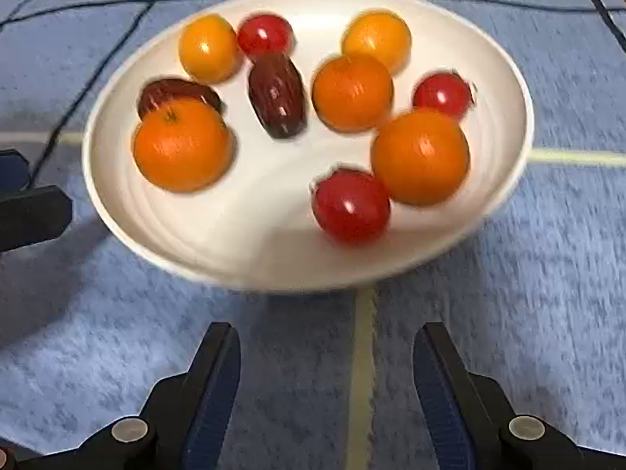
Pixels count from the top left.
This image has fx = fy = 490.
Q1. To tow the biggest orange at column 182, row 145 closer to the centre of the photo, which side of it should the rope be tied to, left or right?
A1. Right.

Q2. The arm must reach the biggest orange at column 182, row 145, starting from the cherry tomato at column 351, row 204; which direction across the image is that, right or left?
A2. Left.

